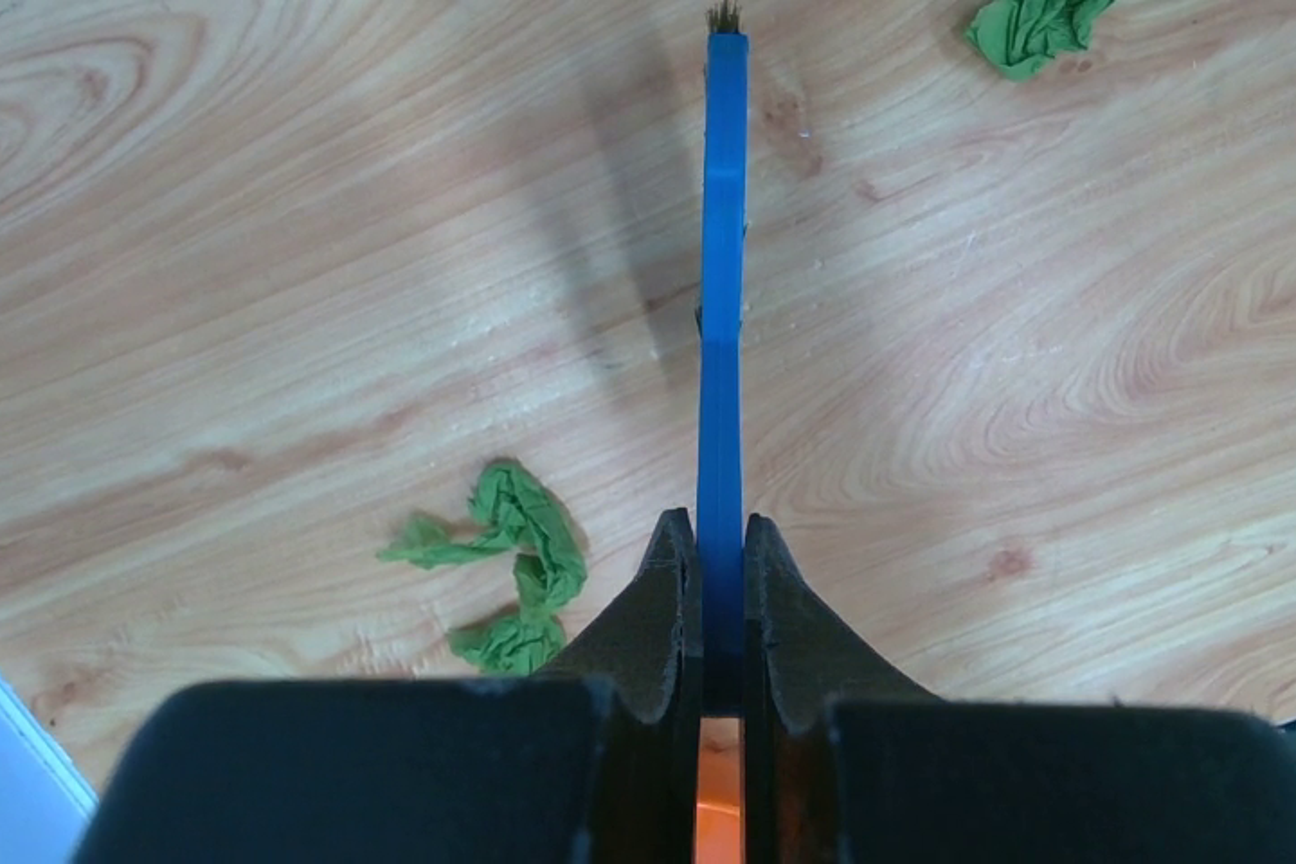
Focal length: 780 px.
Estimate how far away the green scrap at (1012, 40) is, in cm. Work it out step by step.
True size ≈ 3.6 cm
Edge pixels: (967, 40), (1089, 40)
Apparent size = 1089 - 967 = 122 px
Depth = focal length × true size / apparent size = 780 × 3.6 / 122 = 23.0 cm
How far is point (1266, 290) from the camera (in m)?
0.26
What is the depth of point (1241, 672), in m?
0.30
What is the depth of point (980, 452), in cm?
27.1
